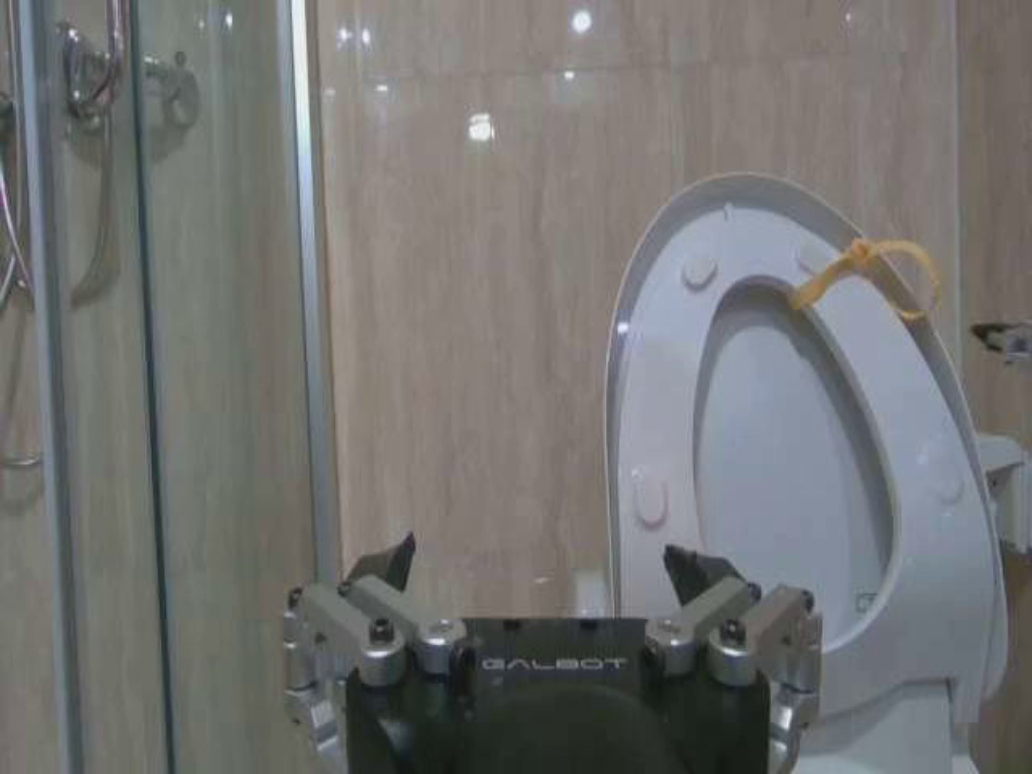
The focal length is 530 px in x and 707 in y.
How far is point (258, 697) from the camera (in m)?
0.721
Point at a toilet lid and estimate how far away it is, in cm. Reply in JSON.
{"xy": [794, 444], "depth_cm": 59.6}
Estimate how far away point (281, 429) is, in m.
0.795
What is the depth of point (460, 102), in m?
0.880
